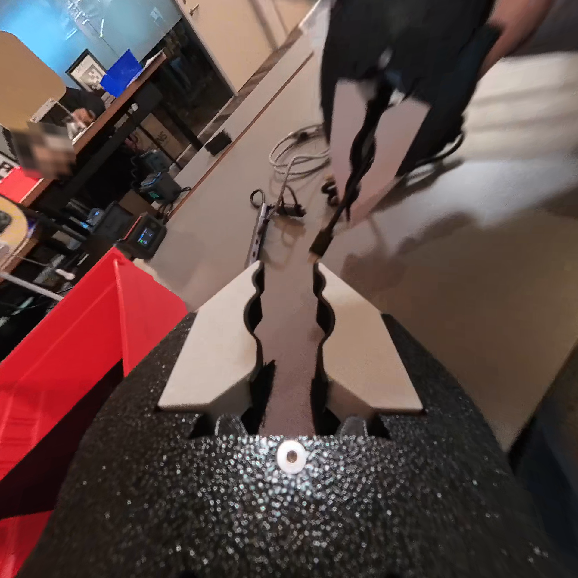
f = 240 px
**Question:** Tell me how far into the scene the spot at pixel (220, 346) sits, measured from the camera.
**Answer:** Somewhere near 7.9 cm.

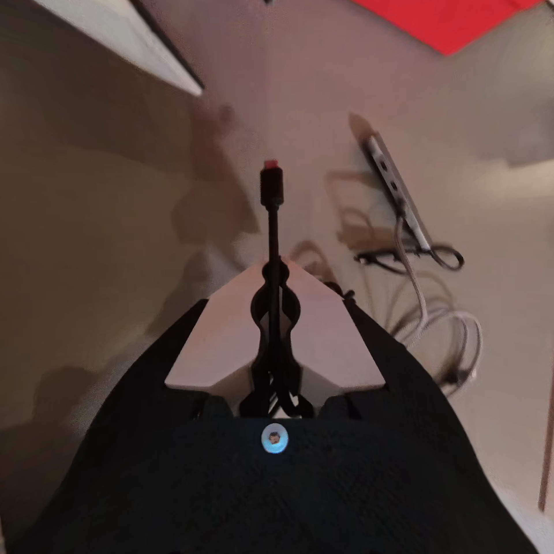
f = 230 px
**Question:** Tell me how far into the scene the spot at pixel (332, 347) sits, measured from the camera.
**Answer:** Somewhere near 7.6 cm.

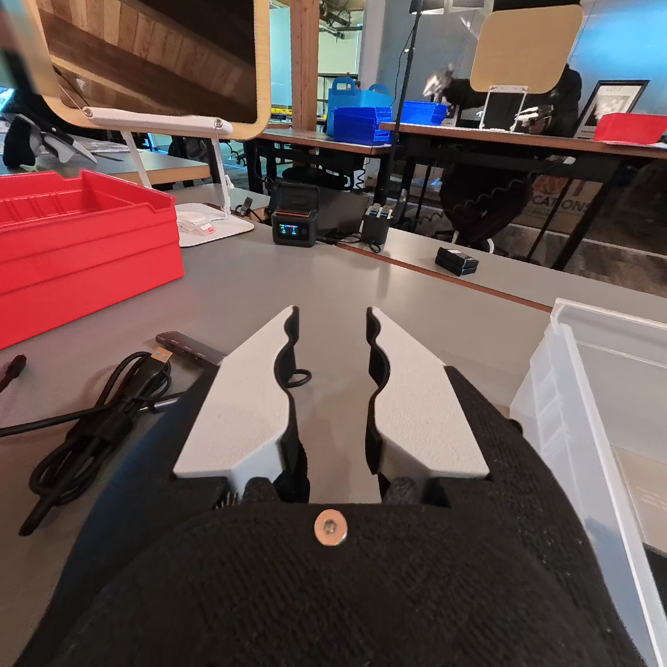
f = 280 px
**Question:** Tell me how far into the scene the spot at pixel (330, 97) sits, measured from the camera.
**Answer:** Somewhere near 186.4 cm.

